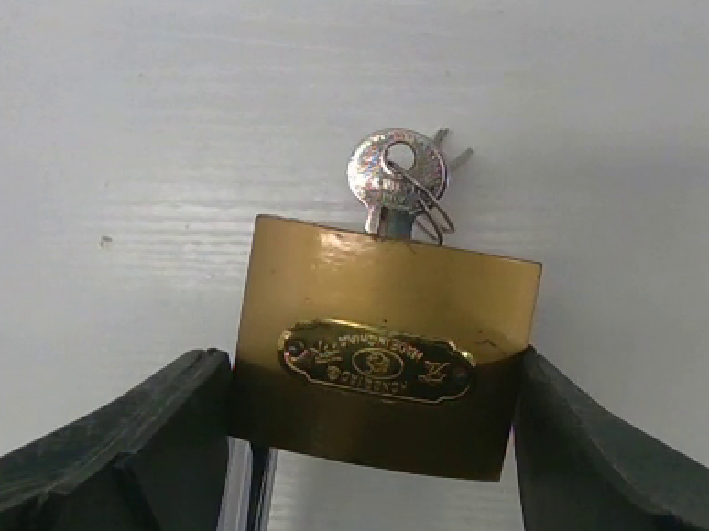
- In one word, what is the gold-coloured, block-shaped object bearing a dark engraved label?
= Padlock
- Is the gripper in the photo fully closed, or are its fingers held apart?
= The gripper is partly open, as its fingers are held apart by the object between them.
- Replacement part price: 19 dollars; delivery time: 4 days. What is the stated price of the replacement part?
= 19 dollars
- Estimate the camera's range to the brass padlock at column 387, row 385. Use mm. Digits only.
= 134
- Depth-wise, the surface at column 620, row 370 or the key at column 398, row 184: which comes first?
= key at column 398, row 184
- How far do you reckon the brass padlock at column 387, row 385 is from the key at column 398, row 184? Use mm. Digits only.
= 39
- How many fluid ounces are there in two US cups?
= 16 fluid ounces
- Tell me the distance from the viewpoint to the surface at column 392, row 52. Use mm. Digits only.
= 196
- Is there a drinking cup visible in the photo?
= No, there is no drinking cup visible in the photo.
